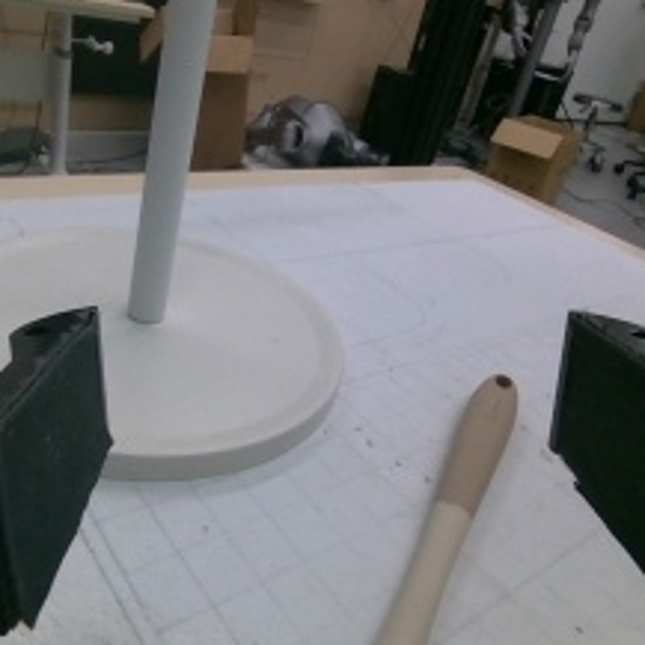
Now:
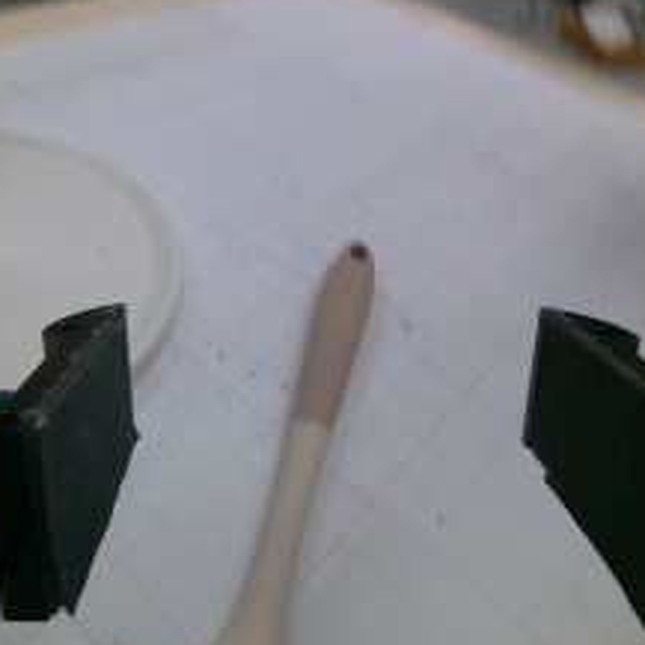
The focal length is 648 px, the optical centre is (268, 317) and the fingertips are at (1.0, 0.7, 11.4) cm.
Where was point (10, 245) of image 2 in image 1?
[203, 321]
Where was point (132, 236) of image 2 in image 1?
[300, 335]
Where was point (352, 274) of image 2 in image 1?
[498, 397]
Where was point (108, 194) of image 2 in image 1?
[283, 301]
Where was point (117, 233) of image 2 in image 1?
[288, 330]
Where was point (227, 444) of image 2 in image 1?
[371, 513]
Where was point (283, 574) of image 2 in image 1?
[421, 627]
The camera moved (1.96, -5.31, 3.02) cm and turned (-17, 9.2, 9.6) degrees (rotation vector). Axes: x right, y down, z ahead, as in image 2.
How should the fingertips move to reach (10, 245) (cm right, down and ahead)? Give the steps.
Match in image 1: (203, 321)
Lens distortion: small
Corrected for the turn = (203, 321) rotated by (17, -9.2, -9.6) degrees = (75, 142)
Shift in y = 142 − 245 = -103 px
Pixels from centre = 142 − 317 = -175 px
Depth = (focal length × move down − pixels from centre × move ahead) / shift = (648 × (-5.31) − (-175) × 3.02) / (-103) = (-3440.88 − (-528.5)) / (-103) = -2912.38 / (-103) = 28.3 cm
Right of the camera = (x − centre x) × depth / focal length = (10 − 268) × 28.3 / 648 = -11.3 cm
Down from the camera = (y − centre y) × depth / focal length = (245 − 317) × 28.3 / 648 = -3.1 cm
Offset = (right, down, depth) − fingertips = (-11.3, -3.1, 28.3) − (1.0, 0.7, 11.4) = (-12.3, -3.8, 16.9) cm
If I closed now, would that point be between the fingertips? no
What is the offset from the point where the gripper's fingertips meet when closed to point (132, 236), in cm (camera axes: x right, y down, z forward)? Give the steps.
Match in image 1: (300, 335)
Lens distortion: small
Corrected for the turn = (300, 335) rotated by (17, -9.2, -9.6) degrees = (181, 142)
Shift in y = 142 − 236 = -94 px
Pixels from centre = 142 − 317 = -175 px
Depth = (focal length × move down − pixels from centre × move ahead) / shift = (648 × (-5.31) − (-175) × 3.02) / (-94) = (-3440.88 − (-528.5)) / (-94) = -2912.38 / (-94) = 31.0 cm
Right of the camera = (x − centre x) × depth / focal length = (132 − 268) × 31.0 / 648 = -6.5 cm
Down from the camera = (y − centre y) × depth / focal length = (236 − 317) × 31.0 / 648 = -3.9 cm
Offset = (right, down, depth) − fingertips = (-6.5, -3.9, 31.0) − (1.0, 0.7, 11.4) = (-7.5, -4.6, 19.6) cm
If I closed now, would that point be between the fingertips? no
